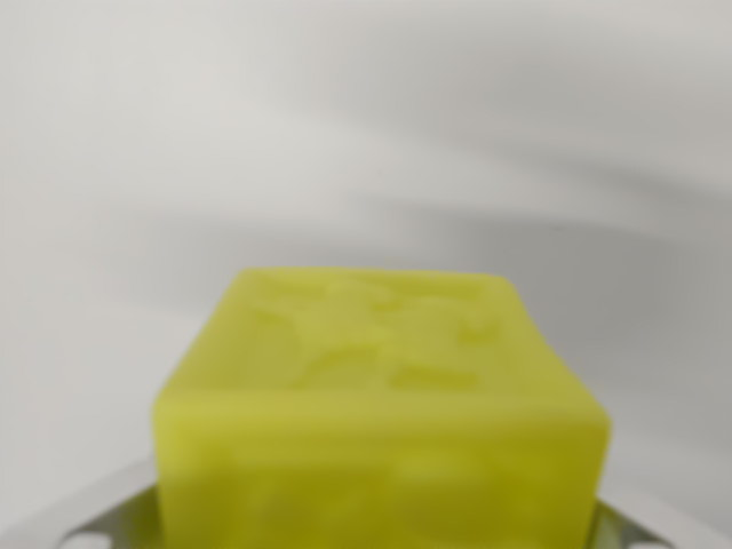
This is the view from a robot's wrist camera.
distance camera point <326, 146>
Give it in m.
Around 0.20 m.
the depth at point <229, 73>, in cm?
Around 20 cm.
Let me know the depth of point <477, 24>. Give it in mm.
Around 189 mm.
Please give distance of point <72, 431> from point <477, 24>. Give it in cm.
Around 22 cm.
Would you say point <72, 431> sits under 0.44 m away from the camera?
Yes.
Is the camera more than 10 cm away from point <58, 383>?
Yes.
